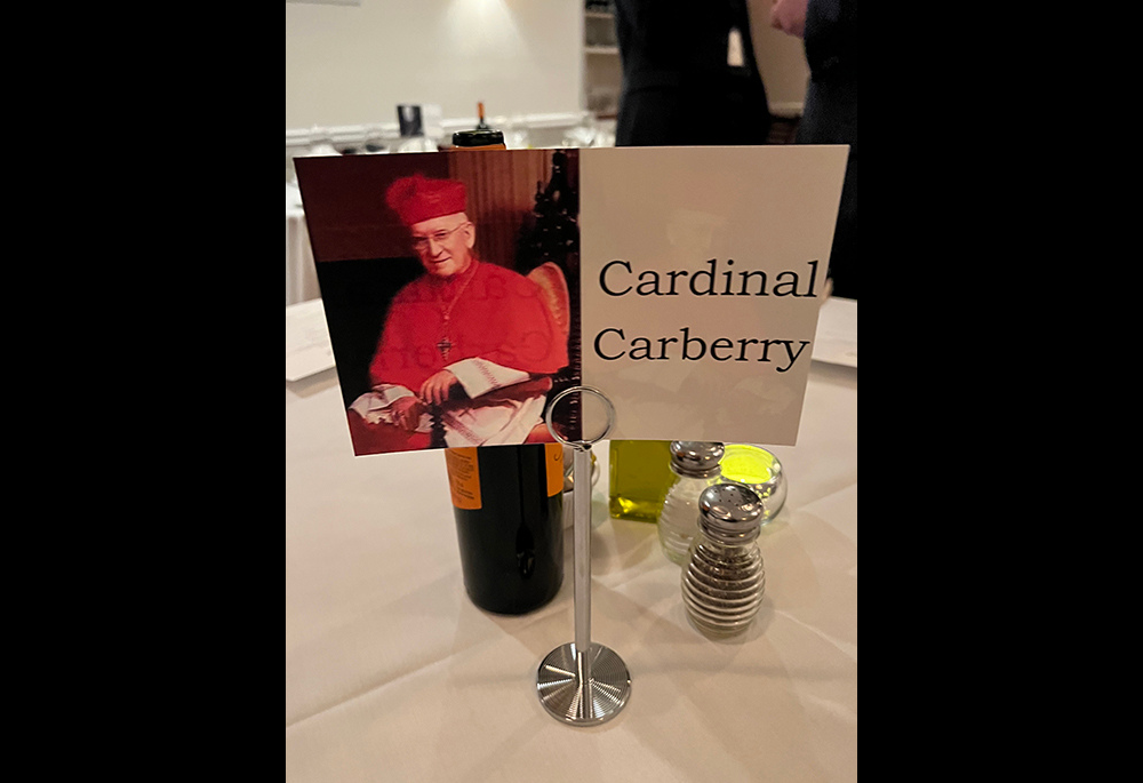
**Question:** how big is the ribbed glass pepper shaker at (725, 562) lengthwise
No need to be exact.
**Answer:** Approximately 0.08 m.

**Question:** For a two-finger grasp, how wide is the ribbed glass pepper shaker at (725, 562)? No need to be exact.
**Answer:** Approximately 0.04 m.

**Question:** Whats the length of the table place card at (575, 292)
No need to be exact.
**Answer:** Approximately 0.21 m.

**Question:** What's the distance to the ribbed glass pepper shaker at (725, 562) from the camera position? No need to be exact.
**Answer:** Approximately 0.40 m.

